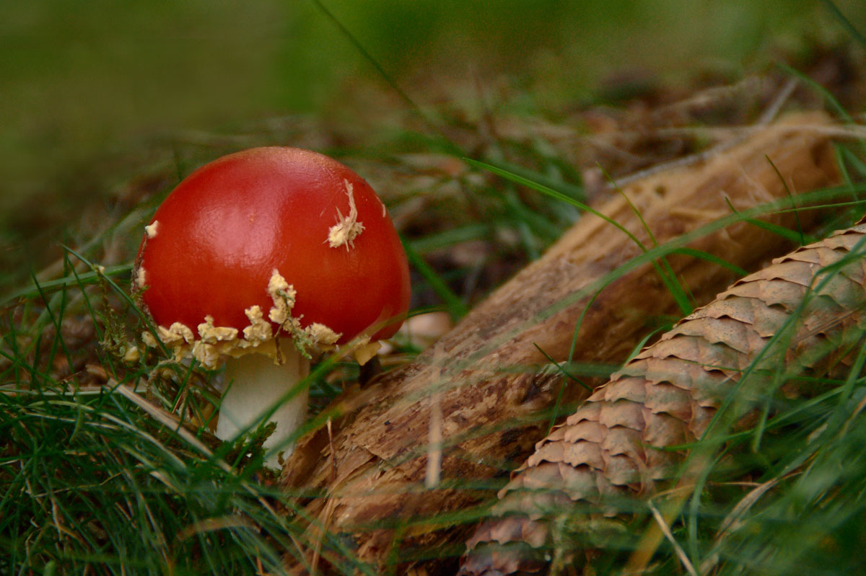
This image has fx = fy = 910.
Q: Am I right that the fly agaric mushroom at pixel x=270, y=277 is wider than 94 millimetres? Yes or no?
A: no
Q: Looking at the picture, what's the actual width of the white mushroom stem (millimeters)? No need to be exact.
A: A gripper closing on the white mushroom stem needs an opening of about 19 millimetres.
